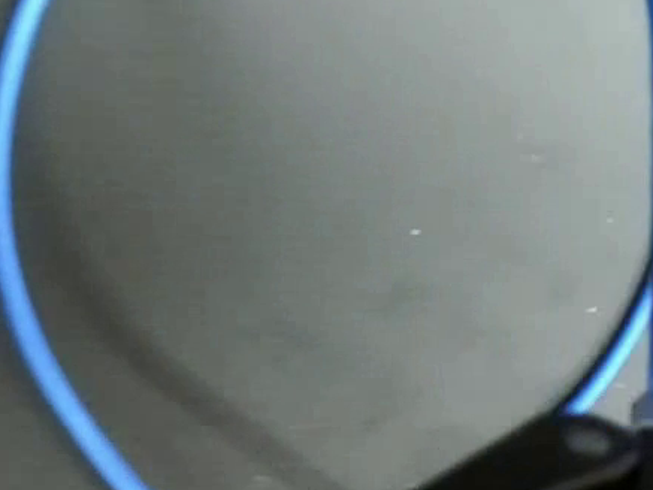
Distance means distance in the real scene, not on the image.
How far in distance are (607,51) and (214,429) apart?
6.54 inches

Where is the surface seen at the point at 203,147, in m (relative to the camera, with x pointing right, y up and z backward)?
(-0.033, 0.028, -0.325)

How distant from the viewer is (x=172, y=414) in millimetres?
339

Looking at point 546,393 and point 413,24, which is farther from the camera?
point 546,393

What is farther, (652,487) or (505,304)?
(505,304)

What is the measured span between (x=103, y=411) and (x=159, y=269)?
4.4 cm

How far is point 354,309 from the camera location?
1.113 feet

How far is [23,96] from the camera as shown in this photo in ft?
1.04

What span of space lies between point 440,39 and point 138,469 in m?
0.15

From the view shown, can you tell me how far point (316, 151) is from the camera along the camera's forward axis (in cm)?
32.9

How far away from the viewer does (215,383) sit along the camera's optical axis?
0.34 m

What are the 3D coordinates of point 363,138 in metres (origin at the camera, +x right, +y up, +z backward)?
(0.012, 0.032, -0.329)

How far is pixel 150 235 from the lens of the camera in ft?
1.08

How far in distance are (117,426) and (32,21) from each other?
0.12m

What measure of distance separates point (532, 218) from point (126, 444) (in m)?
0.14

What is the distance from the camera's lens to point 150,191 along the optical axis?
1.068 ft

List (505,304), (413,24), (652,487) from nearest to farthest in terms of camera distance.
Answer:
(652,487) → (413,24) → (505,304)

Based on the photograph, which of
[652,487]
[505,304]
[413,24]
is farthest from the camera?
[505,304]

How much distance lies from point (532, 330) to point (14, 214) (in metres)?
0.15

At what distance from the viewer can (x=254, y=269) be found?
13.13 inches

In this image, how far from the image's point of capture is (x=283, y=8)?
0.32 m

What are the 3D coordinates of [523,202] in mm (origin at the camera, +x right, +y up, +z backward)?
(61, 13, -339)

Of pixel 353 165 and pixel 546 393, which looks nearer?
pixel 353 165
